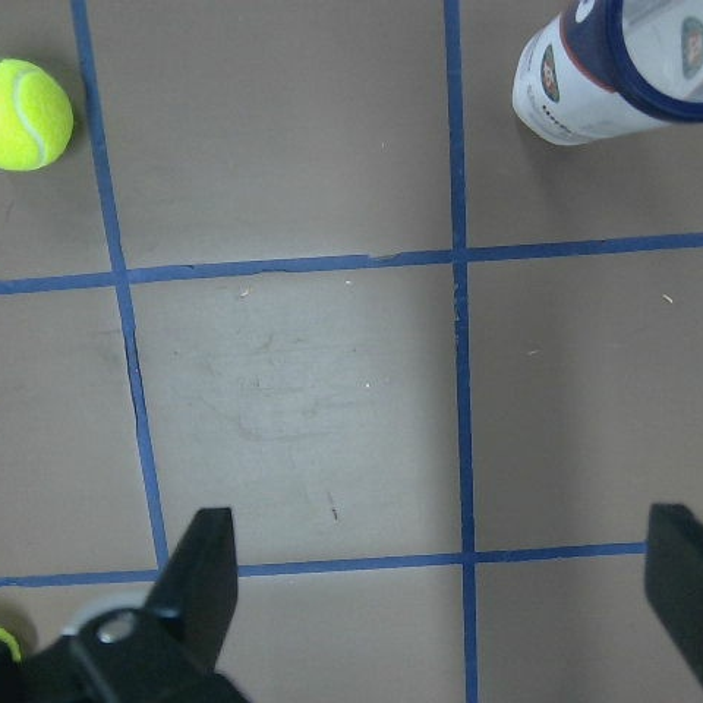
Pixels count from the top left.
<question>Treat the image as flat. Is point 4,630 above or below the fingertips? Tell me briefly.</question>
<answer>Point 4,630 appears below the fingertips in the image.</answer>
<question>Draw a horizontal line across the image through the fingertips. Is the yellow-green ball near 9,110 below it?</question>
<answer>No.</answer>
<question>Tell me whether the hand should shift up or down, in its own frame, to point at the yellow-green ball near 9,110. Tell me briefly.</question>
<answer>Shift up.</answer>
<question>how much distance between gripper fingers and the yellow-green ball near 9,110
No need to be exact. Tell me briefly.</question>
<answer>Around 38 cm to the yellow-green ball near 9,110.</answer>
